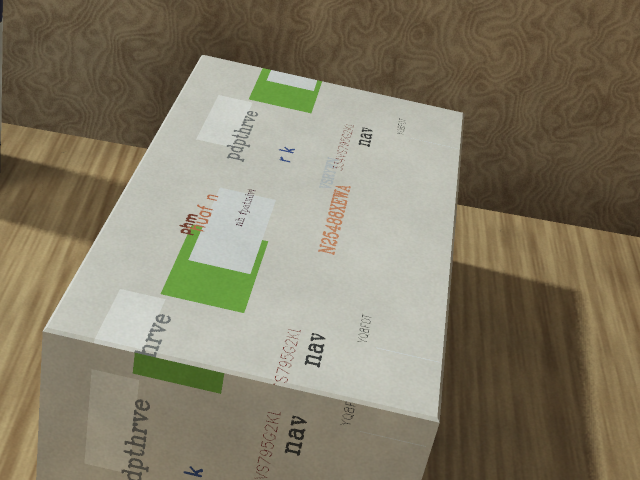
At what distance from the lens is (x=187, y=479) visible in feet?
0.962

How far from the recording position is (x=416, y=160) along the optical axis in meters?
0.373

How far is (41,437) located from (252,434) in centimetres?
5.7

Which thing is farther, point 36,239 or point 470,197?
point 470,197

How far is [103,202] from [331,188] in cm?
12.3

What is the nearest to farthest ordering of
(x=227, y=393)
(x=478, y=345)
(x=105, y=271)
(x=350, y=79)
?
(x=227, y=393) < (x=105, y=271) < (x=478, y=345) < (x=350, y=79)

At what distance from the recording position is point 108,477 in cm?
29.7

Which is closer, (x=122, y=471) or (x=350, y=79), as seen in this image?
(x=122, y=471)

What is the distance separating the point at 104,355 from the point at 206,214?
65 millimetres

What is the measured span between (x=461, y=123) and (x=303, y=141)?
0.064 meters

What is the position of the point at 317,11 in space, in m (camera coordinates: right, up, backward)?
(-0.001, 0.103, -0.508)

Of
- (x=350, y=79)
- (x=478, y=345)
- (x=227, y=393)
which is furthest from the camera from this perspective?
(x=350, y=79)

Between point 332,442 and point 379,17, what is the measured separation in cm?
27.5

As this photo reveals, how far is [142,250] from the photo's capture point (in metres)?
0.306

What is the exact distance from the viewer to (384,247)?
0.327 m

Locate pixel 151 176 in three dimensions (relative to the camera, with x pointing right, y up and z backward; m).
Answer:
(-0.051, 0.019, -0.337)

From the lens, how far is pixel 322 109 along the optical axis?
39.2 cm

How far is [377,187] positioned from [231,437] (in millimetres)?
106

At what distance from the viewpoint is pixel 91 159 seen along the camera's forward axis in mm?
460

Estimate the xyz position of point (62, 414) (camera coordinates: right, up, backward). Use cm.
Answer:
(-6.6, -4.5, -28.7)

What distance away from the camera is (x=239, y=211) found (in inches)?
12.98

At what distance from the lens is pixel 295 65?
52.3 centimetres

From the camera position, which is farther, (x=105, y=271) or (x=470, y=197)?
(x=470, y=197)
